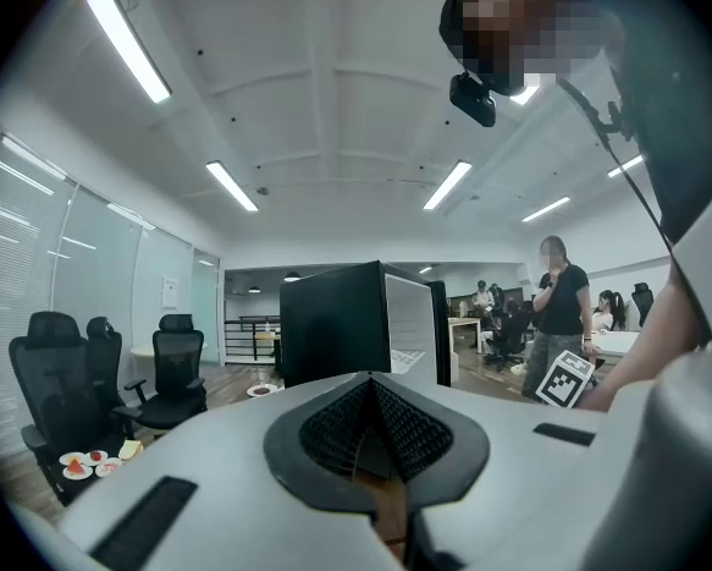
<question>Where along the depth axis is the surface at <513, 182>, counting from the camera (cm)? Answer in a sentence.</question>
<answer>The depth of the surface at <513, 182> is 283.7 centimeters.</answer>
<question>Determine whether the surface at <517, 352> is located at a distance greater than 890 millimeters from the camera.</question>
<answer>yes</answer>
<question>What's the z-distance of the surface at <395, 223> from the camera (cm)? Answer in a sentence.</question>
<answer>The depth of the surface at <395, 223> is 396.4 centimeters.</answer>
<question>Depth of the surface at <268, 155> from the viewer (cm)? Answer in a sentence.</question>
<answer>From the viewpoint of this photo, the surface at <268, 155> is 266.2 centimeters away.</answer>
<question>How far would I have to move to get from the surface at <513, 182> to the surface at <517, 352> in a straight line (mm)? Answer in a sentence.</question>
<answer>Measured point to point, the surface at <513, 182> and the surface at <517, 352> are 3418 millimeters apart.</answer>
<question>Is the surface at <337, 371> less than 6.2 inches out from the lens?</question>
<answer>no</answer>
